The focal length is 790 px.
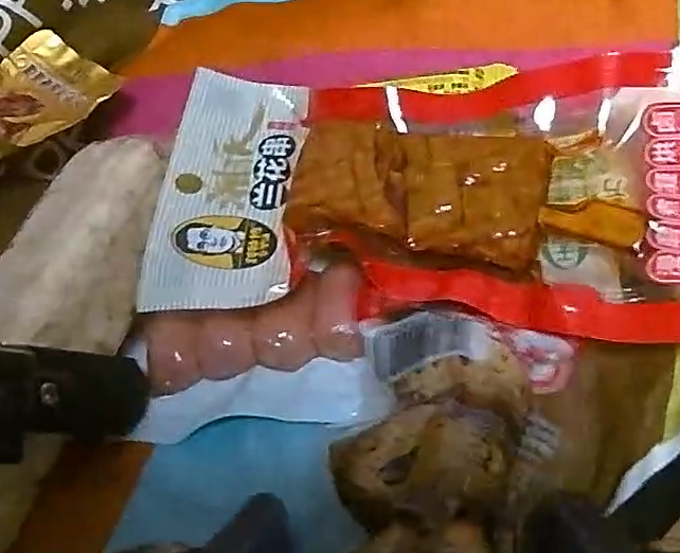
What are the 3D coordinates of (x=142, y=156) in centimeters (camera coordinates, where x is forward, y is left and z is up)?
(21.3, 5.5, 3.4)

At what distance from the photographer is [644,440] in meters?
0.156

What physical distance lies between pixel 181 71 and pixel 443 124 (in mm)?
110

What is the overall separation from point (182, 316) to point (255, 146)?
0.165ft

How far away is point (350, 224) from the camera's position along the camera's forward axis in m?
0.197

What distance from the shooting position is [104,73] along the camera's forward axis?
26.7 centimetres

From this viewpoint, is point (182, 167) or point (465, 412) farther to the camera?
point (182, 167)

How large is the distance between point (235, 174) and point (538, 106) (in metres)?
0.084

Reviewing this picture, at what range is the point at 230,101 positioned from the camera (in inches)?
8.62

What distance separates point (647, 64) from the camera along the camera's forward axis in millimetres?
202

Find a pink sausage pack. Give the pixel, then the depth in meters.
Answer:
[251, 351], 0.193 meters

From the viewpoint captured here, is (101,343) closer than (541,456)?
No

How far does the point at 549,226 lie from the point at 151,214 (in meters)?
0.104

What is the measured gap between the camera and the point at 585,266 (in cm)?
17.7

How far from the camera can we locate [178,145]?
21.2 centimetres

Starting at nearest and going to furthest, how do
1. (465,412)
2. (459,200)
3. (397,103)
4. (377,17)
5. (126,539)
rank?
(465,412) → (126,539) → (459,200) → (397,103) → (377,17)

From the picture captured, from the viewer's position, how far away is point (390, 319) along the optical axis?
0.600 feet

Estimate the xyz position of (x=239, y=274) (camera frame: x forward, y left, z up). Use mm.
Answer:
(199, 26, 1)
